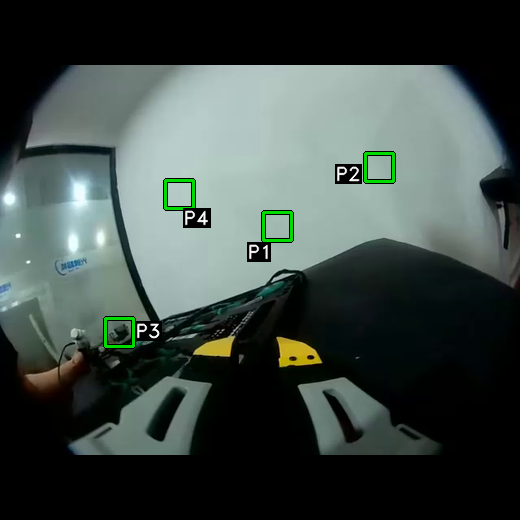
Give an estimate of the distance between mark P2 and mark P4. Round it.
roughly 31 inches

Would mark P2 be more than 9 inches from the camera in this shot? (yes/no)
yes

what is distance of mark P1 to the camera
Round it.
roughly 22 inches

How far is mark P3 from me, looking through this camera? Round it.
roughly 28 inches

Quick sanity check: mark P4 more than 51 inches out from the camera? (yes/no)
no

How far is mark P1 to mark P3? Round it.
roughly 42 inches

